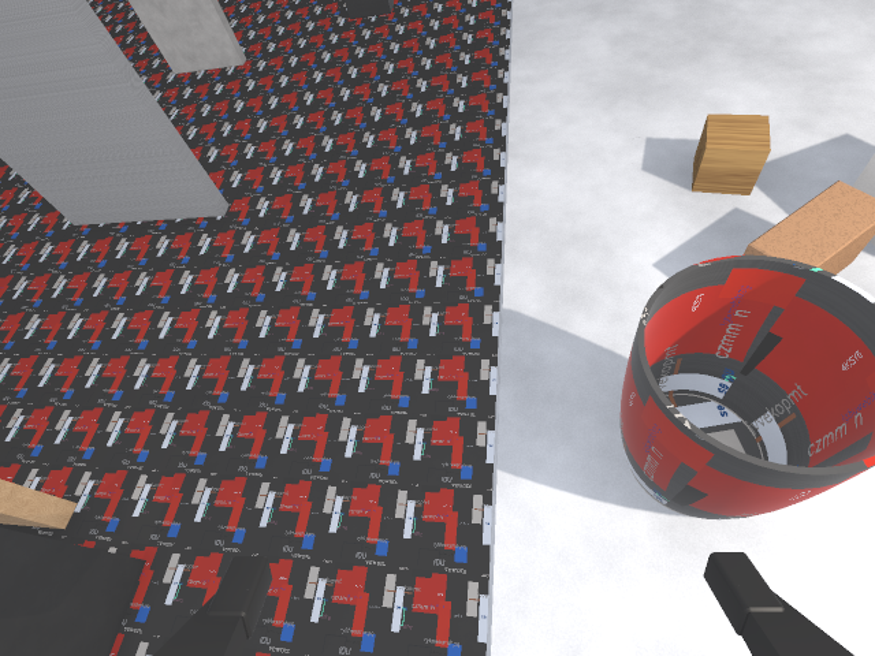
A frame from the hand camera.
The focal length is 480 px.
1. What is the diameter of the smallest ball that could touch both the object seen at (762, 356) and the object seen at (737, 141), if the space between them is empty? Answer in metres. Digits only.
0.139
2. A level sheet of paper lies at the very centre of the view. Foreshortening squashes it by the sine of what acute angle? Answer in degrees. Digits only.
55
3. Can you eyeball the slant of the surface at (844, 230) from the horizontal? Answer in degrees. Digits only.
0
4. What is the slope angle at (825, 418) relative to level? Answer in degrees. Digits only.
86
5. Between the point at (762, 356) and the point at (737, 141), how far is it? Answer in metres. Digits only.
0.151
